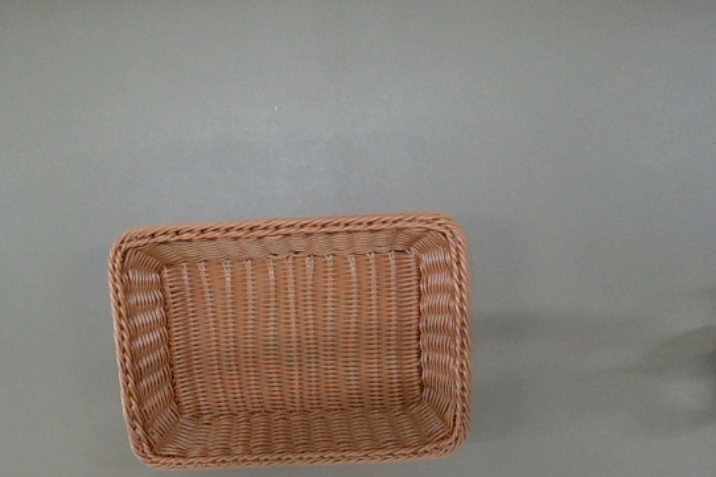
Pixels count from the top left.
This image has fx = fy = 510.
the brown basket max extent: 336mm
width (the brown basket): 238mm
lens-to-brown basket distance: 553mm
